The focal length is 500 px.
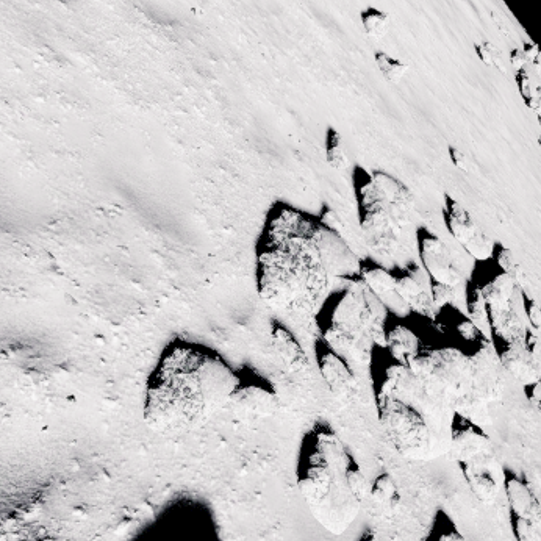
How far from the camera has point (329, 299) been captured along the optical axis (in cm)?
661

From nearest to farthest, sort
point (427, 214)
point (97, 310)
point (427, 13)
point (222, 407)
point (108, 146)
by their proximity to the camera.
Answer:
1. point (97, 310)
2. point (222, 407)
3. point (108, 146)
4. point (427, 214)
5. point (427, 13)

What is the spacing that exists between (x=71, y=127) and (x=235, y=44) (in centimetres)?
374

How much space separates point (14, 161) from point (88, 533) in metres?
3.23

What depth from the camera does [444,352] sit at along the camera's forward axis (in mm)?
7471

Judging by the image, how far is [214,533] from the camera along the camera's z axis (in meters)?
4.23

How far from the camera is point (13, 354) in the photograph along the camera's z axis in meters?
3.68

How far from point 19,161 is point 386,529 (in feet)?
18.4

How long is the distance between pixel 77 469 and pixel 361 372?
4065 mm

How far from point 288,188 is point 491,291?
506 centimetres

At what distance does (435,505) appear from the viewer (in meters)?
6.64

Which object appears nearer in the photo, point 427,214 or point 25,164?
point 25,164

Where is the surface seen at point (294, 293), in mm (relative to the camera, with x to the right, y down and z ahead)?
(272, 297, 6050)

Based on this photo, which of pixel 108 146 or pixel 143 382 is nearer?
pixel 143 382

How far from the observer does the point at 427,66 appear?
13.3 metres

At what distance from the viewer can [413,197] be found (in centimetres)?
959

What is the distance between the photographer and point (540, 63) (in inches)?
852

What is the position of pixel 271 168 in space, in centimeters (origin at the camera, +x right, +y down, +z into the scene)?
(-2, -140, 719)

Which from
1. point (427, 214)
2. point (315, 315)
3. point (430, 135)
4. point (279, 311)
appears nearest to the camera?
point (279, 311)

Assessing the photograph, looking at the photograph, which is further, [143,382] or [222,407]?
[222,407]

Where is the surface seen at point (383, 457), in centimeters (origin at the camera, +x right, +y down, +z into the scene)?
(142, 239, 629)

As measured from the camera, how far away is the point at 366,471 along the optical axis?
19.5 ft

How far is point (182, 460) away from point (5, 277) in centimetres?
217
